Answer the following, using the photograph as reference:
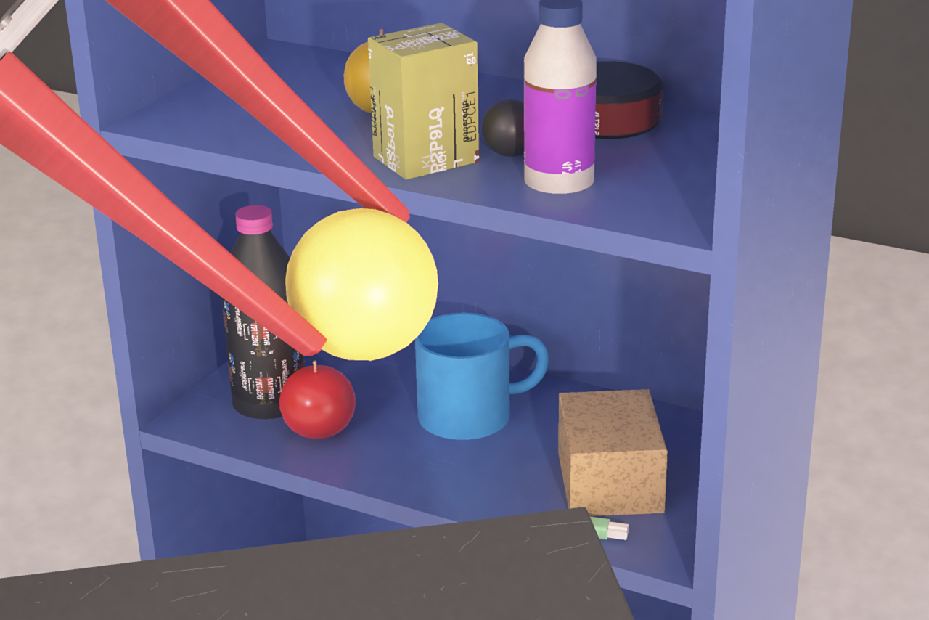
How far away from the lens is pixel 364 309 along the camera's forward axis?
0.45m

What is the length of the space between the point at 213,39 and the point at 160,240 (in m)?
0.06

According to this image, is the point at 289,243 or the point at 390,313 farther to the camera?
the point at 289,243

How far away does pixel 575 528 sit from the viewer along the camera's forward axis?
0.90 m

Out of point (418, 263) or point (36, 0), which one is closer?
point (36, 0)

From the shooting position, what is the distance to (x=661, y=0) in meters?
1.31

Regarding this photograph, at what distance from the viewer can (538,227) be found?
1167mm

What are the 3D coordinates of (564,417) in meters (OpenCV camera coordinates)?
(0.080, 0.086, 1.346)

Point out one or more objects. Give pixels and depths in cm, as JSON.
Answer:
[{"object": "ball", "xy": [363, 283], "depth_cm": 45.2}]

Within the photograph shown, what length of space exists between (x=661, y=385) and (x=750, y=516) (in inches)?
8.48

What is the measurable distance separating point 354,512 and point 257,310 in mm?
1282

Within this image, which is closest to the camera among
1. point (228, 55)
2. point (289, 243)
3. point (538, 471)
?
point (228, 55)

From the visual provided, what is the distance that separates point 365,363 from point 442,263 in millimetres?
118

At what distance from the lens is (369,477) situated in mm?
1381

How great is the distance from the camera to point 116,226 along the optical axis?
53.65 inches

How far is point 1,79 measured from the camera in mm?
419

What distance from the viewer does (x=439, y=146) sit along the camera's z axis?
1.23 meters

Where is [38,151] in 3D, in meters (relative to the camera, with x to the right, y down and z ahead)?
(-0.110, -0.041, 0.432)
